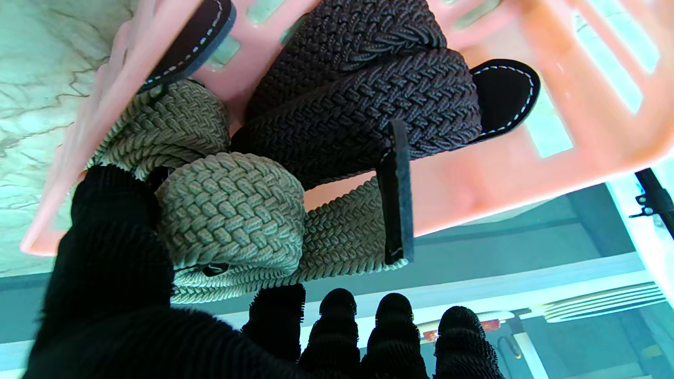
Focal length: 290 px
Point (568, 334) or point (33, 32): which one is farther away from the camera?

Point (568, 334)

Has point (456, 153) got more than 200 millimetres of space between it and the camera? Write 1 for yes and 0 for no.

0

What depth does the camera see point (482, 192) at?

126 millimetres

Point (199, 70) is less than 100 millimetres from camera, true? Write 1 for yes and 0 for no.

0

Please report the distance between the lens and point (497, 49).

125 millimetres

